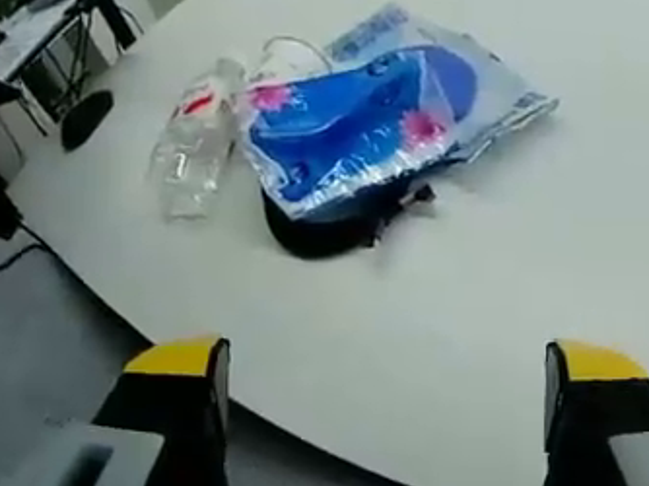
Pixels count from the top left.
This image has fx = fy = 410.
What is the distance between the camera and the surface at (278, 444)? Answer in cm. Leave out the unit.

22.2

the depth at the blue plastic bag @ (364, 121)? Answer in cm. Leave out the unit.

27.1

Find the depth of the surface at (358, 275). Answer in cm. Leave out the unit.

26.1

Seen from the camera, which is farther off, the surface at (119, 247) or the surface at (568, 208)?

surface at (119, 247)

